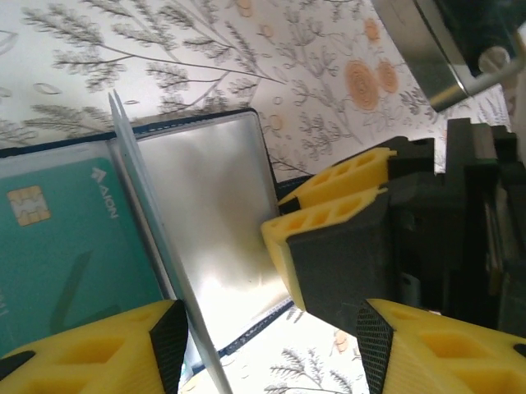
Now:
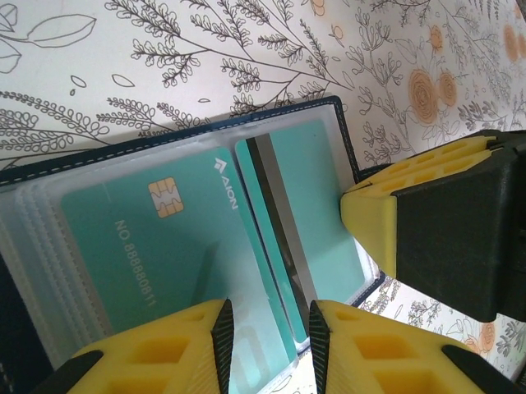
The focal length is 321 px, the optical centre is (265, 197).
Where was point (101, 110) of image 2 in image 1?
[26, 116]
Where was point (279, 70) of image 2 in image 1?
[207, 69]
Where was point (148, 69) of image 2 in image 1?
[72, 77]
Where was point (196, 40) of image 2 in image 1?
[120, 47]
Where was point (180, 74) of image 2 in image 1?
[105, 79]
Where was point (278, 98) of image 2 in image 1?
[208, 96]
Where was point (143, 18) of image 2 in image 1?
[64, 30]
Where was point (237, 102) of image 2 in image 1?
[164, 102]
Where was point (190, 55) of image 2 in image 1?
[114, 61]
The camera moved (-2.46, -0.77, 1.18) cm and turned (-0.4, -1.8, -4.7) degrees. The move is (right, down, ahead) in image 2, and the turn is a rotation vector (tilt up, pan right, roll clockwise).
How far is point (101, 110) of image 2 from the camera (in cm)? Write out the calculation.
Match in image 1: (26, 116)
Lens distortion: small
With the camera's turn undone = (26, 116) rotated by (0.4, 1.8, 4.7) degrees = (48, 97)
Disparity in x = 48 − 101 = -53 px
Pixels from centre = 48 − 265 = -217 px
Depth = (focal length × move right − pixels from centre × move ahead) / disparity = (321 × (-2.46) − (-217) × 1.18) / (-53) = (-789.66 − (-256.06)) / (-53) = -533.6 / (-53) = 10.1 cm
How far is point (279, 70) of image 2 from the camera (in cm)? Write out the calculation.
Match in image 1: (207, 69)
Lens distortion: small
With the camera's turn undone = (207, 69) rotated by (0.4, 1.8, 4.7) degrees = (228, 63)
Disparity in x = 228 − 279 = -51 px
Pixels from centre = 228 − 265 = -37 px
Depth = (focal length × move right − pixels from centre × move ahead) / disparity = (321 × (-2.46) − (-37) × 1.18) / (-51) = (-789.66 − (-43.66)) / (-51) = -746 / (-51) = 14.6 cm
